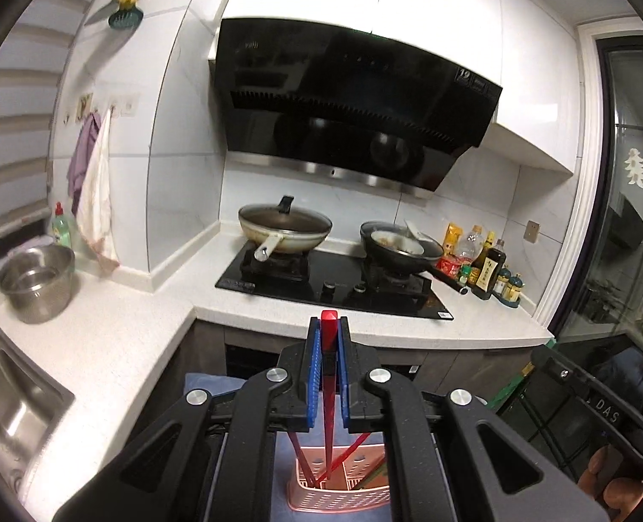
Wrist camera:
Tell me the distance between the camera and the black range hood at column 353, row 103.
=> around 676 millimeters
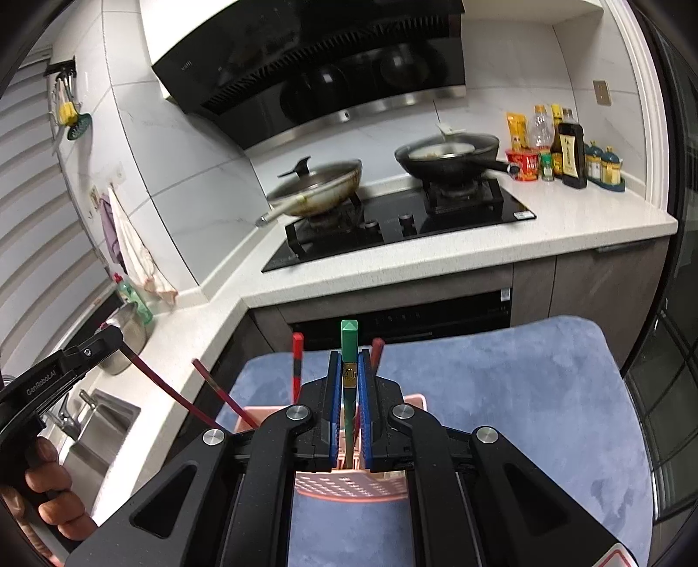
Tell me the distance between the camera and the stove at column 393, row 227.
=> around 705 millimeters
